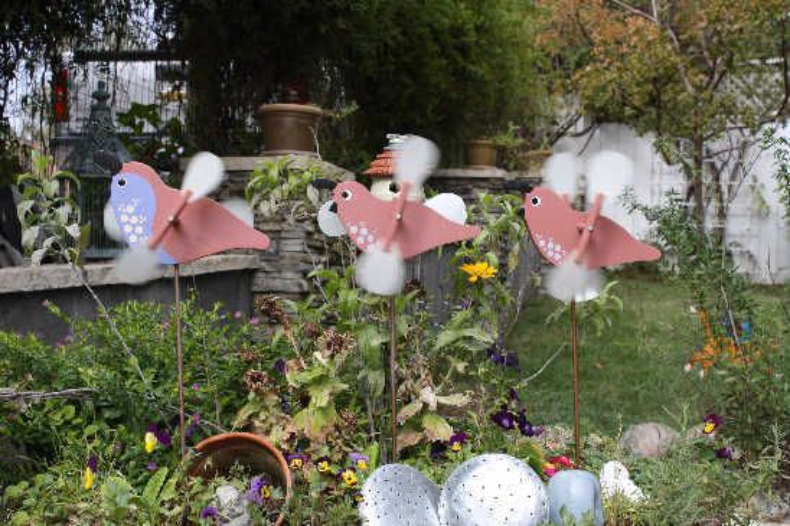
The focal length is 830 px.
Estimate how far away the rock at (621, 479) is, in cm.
248.5
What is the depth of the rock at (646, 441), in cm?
342.0
